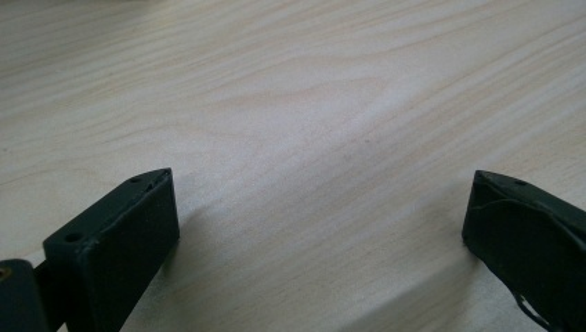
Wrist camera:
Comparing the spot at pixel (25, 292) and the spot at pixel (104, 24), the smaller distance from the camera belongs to the spot at pixel (25, 292).
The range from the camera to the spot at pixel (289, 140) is 111 mm.
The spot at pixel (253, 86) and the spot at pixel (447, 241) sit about 90 mm from each other.
